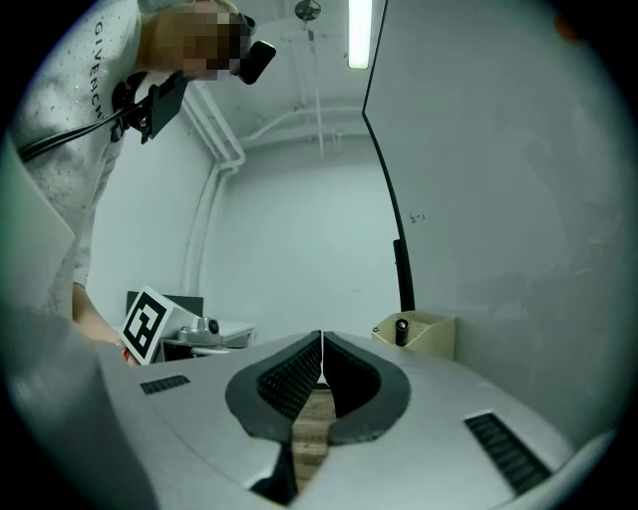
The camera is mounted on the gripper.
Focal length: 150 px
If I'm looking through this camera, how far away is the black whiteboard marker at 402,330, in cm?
Around 15.8 cm.

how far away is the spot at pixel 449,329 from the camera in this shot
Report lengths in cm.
About 16.3 cm from the camera.

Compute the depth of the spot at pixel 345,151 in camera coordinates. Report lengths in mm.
Close to 1982 mm.

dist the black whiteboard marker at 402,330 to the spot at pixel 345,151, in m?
Somewhere around 2.455 m.

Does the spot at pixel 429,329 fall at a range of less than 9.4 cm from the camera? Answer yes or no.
No.

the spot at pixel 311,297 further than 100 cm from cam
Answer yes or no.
Yes.

